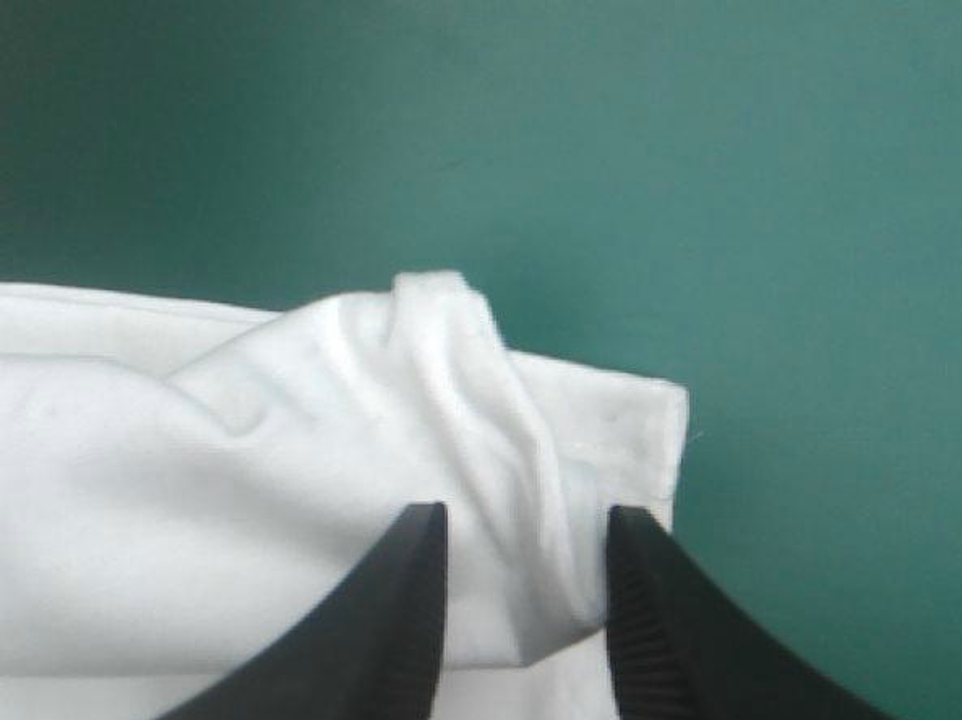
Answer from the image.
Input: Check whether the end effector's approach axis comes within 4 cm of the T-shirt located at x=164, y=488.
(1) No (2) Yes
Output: 1
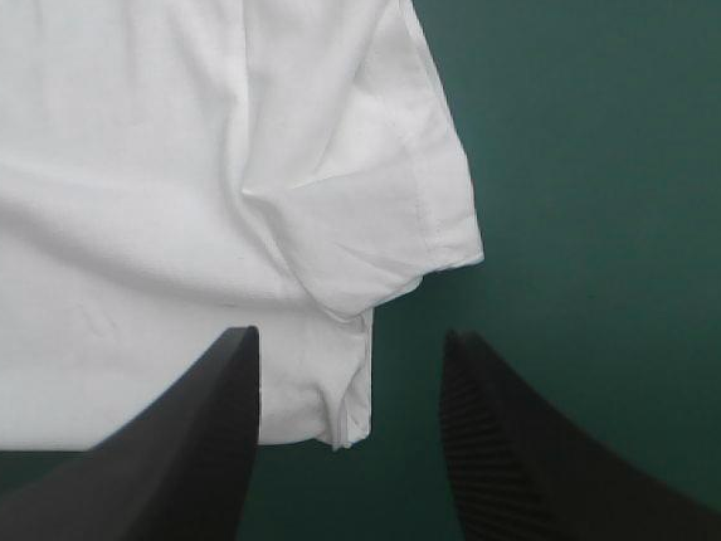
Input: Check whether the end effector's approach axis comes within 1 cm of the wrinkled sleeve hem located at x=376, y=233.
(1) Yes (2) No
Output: 2
